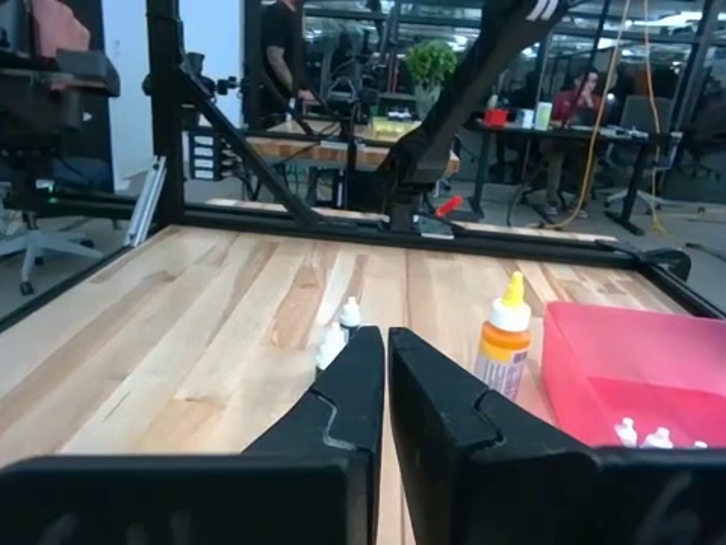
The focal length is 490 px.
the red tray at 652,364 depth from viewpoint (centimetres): 45
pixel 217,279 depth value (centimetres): 59
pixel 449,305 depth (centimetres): 58
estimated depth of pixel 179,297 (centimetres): 53
